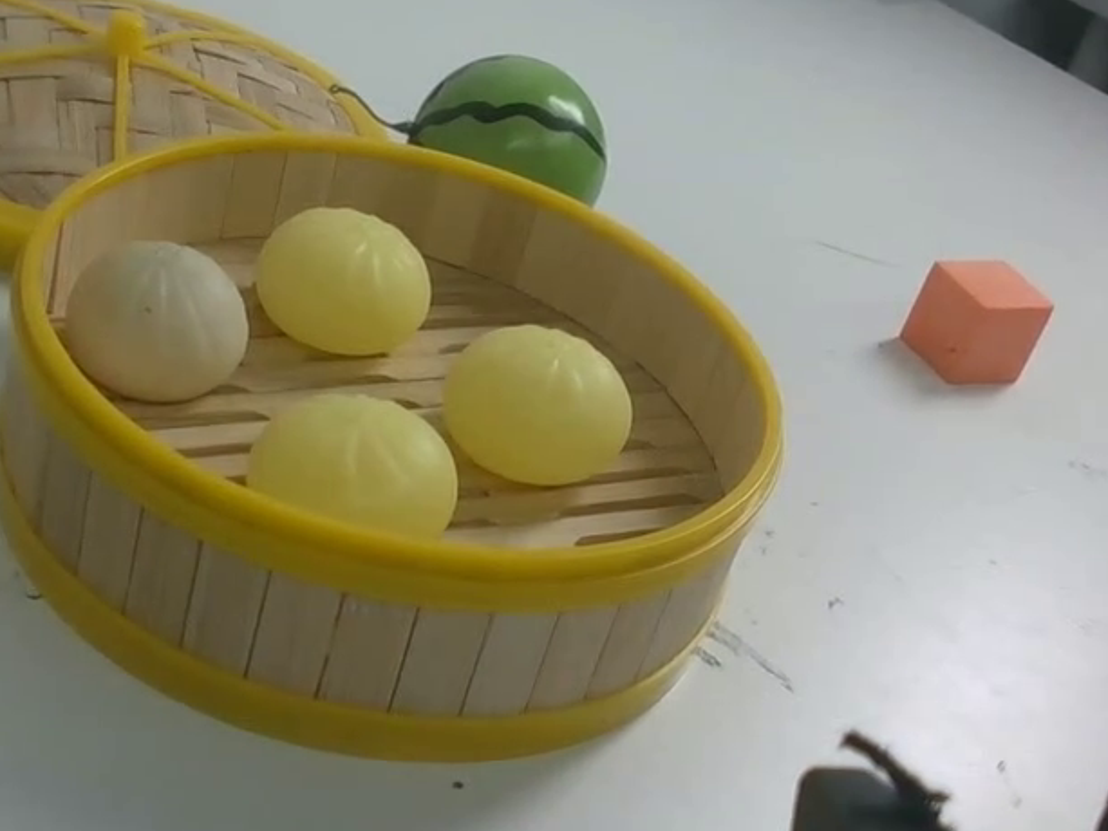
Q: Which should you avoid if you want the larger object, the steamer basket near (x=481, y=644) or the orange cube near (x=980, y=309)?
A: the orange cube
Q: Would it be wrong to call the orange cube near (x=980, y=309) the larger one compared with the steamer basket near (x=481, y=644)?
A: yes
